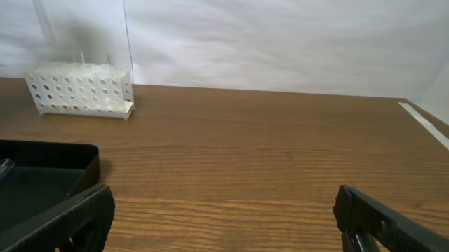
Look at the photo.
> Lateral offset direction of the tray at <48, 157> relative to the TCP: left or right?
Left.
> remaining fingertip advance to the tray at <48, 157>?
0.161 m.
